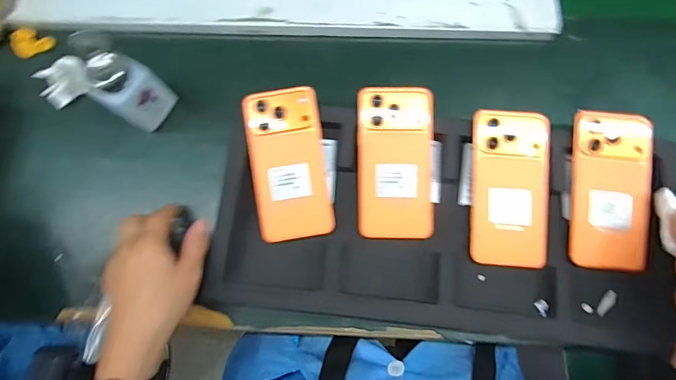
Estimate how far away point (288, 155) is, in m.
0.43
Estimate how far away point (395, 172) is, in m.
0.43
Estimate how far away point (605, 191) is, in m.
0.42
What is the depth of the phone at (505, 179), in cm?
42.7
